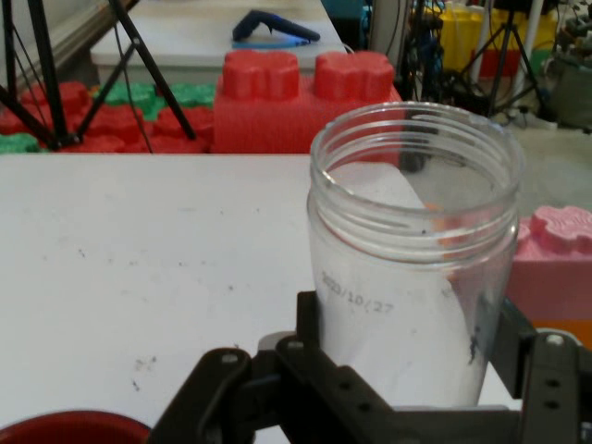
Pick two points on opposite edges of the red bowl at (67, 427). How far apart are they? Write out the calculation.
True span ~ 8.4 cm
Opposite edges: (7, 427), (148, 427)
Span in pixels = 148 - 7 = 141 px
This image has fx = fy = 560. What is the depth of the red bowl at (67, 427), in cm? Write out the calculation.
Depth = focal length * true span / span in pixels = 560 * 8.4 / 141 = 33.4 cm
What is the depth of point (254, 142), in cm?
88.0
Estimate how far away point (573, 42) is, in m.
3.361
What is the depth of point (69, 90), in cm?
119.6
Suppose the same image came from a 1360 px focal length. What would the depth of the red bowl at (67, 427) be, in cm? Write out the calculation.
Depth = focal length * true span / span in pixels = 1360 * 8.4 / 141 = 81.0 cm
